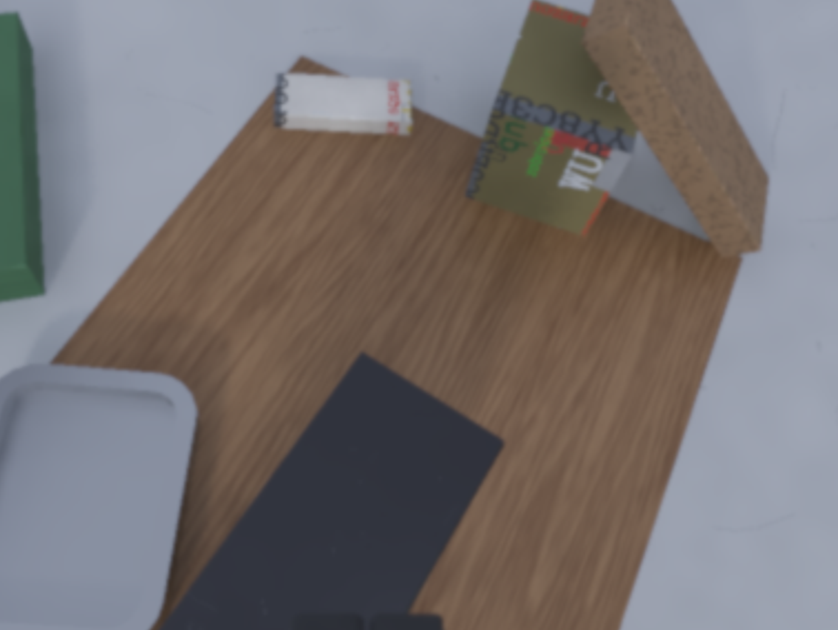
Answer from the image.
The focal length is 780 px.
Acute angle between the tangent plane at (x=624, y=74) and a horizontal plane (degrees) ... 90
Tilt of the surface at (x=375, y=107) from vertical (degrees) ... 88
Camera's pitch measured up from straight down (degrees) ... 28
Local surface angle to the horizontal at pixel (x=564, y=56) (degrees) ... 0
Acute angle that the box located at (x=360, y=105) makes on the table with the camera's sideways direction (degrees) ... 2
